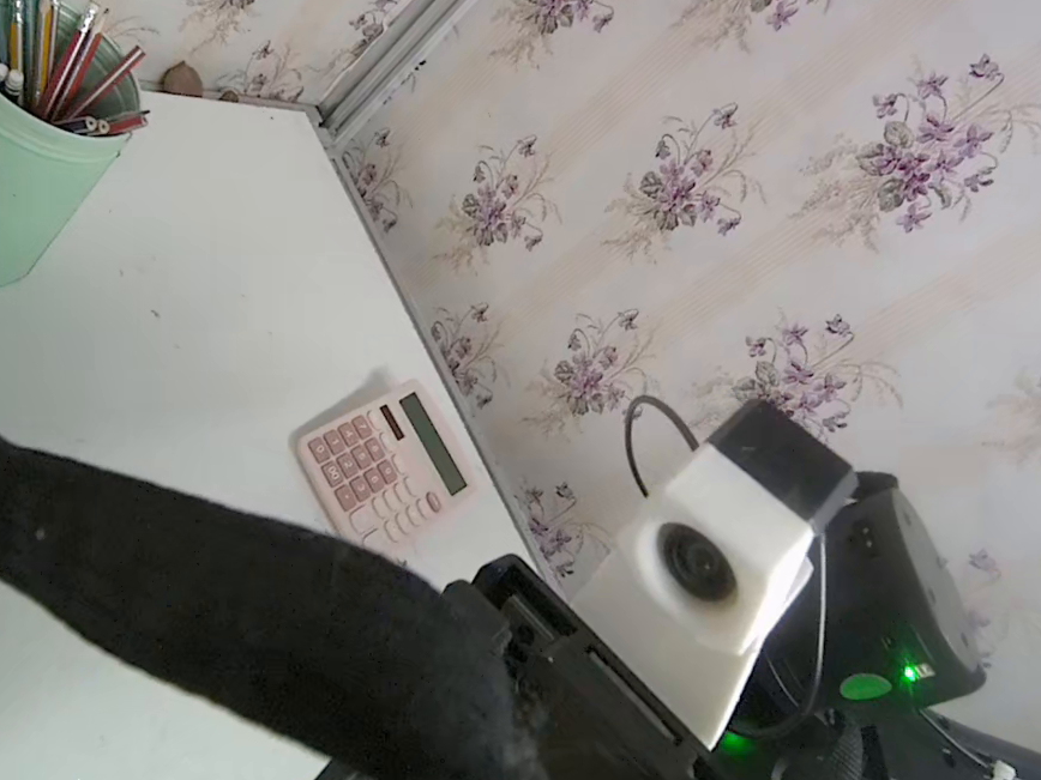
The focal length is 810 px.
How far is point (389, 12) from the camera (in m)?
0.892
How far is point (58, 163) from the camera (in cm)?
46.8
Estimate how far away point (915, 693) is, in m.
0.246
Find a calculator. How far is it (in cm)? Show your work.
Pixel: (385, 472)
Opposite edges: (352, 409), (419, 534)
Span in the image = √((419 - 352)² + (534 - 409)²) = 142 px
Actual span ≈ 11.8 cm
Distance = focal length × actual span / span in the image = 810 × 11.8 / 142 = 67.3 cm
